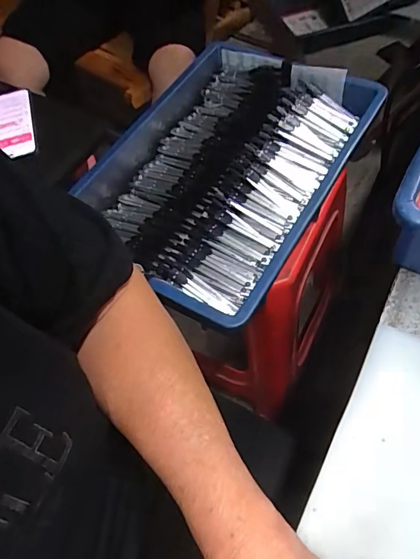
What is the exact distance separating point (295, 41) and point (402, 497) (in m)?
1.390

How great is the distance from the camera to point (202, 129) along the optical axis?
0.628 metres

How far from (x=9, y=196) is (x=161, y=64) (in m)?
0.811

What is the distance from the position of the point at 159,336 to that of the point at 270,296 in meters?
0.295

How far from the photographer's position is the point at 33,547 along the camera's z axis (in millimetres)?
210

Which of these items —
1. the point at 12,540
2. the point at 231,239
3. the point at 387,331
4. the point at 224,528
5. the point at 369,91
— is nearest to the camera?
the point at 12,540

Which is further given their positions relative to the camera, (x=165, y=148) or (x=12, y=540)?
(x=165, y=148)

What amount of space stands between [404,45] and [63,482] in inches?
55.91

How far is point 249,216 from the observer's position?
55.4 cm

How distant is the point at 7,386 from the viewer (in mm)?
195

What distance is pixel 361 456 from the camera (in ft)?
0.875

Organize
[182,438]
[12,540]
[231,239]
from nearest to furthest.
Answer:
[12,540], [182,438], [231,239]

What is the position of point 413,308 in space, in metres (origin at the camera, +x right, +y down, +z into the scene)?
(0.159, 0.023, 0.324)

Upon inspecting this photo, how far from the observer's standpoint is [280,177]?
1.874 feet

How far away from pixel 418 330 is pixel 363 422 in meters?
0.089

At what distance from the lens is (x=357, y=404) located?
0.927ft

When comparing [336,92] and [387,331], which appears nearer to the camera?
[387,331]

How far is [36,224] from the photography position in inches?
8.82

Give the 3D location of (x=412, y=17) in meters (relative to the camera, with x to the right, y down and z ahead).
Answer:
(0.511, -0.659, 1.094)

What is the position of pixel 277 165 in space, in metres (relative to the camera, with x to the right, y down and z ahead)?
(0.091, -0.152, 0.576)

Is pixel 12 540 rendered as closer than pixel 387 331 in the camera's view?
Yes

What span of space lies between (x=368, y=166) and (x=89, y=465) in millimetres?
1147

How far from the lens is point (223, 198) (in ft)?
1.831
